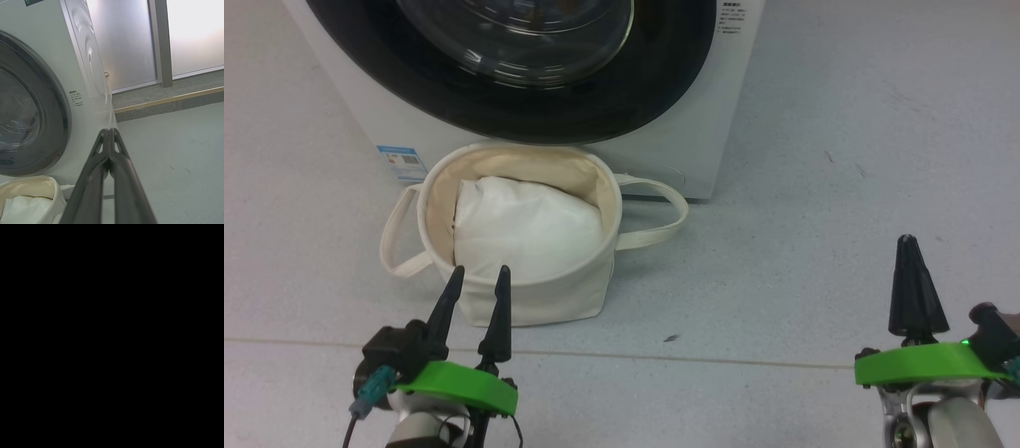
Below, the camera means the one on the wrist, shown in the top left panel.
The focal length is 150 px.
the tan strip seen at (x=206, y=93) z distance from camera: 109.5 centimeters
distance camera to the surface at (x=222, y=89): 107.7 centimeters
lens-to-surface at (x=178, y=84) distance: 126.5 centimeters
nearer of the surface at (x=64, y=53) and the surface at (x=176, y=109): the surface at (x=64, y=53)
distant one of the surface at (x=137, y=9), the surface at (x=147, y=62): the surface at (x=147, y=62)
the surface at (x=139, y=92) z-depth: 132.1 centimeters
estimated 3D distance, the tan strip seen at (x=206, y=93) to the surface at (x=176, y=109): 22.9 centimeters
